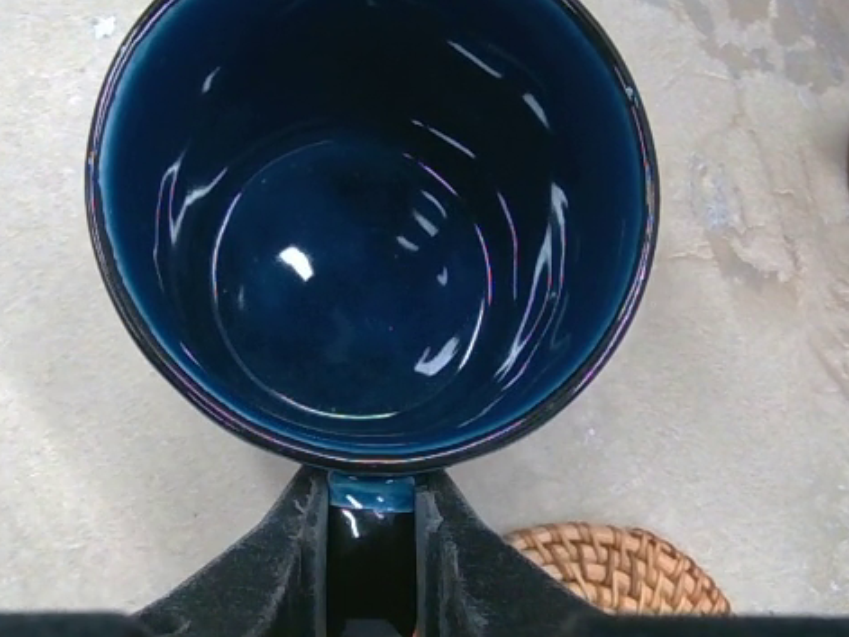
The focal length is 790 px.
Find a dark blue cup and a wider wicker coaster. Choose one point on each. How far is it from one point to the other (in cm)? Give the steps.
Dark blue cup: pixel (374, 175), depth ≈ 17.2 cm
Wider wicker coaster: pixel (617, 567), depth ≈ 21.5 cm
Offset in the image plane ≈ 11.6 cm
Depth offset = 21.5 − 17.2 = 4.3 cm
Distance = √(offset in the image plane² + depth offset²) = √(11.6² + 4.3²) = 12.4 cm
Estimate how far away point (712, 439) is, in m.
0.226
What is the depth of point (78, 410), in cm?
20.7
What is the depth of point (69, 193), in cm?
21.1
